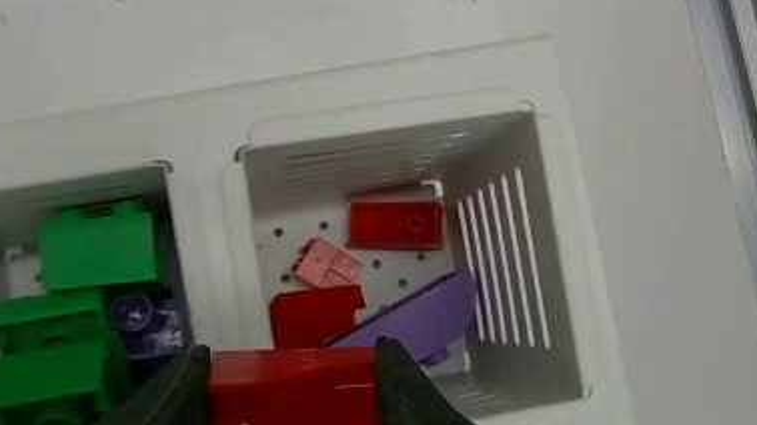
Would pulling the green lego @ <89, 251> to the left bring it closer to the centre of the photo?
No.

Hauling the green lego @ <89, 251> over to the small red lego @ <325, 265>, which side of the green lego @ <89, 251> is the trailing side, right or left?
Left.

